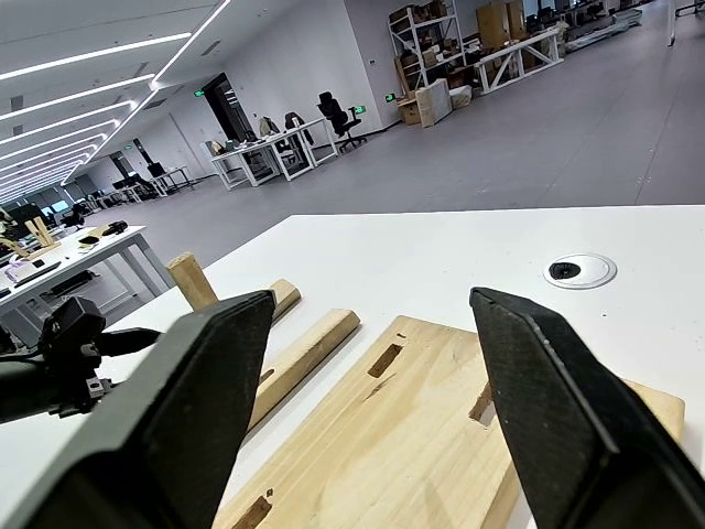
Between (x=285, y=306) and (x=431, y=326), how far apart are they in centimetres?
24.5

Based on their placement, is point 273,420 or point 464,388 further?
point 273,420

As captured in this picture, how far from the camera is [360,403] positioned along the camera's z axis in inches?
9.20

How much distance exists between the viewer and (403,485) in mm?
176

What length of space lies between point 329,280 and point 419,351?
0.246 meters

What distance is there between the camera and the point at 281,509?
0.191 m

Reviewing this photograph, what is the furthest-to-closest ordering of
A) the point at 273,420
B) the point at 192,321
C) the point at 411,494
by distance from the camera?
the point at 273,420, the point at 411,494, the point at 192,321

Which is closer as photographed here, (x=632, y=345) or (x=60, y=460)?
(x=60, y=460)

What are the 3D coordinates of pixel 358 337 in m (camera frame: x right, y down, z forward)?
(-0.006, 0.057, 0.338)

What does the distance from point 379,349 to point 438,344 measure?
5.0 centimetres

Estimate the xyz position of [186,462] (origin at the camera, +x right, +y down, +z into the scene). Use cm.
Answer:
(-3.2, 3.3, 6.1)

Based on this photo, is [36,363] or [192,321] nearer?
[192,321]

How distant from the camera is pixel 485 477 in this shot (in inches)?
6.51

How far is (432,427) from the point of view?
198 millimetres

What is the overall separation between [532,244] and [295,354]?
274mm

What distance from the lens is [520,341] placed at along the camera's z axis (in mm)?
70

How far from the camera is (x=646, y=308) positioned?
0.244 metres

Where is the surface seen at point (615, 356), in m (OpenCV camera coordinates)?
(0.166, 0.050, 0.222)

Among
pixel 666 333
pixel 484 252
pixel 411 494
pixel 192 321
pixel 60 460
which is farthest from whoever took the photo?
pixel 484 252

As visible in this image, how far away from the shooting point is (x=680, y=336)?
21.6 cm

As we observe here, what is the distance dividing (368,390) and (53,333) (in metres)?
0.278

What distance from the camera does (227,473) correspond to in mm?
74

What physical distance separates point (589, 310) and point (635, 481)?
0.254 metres
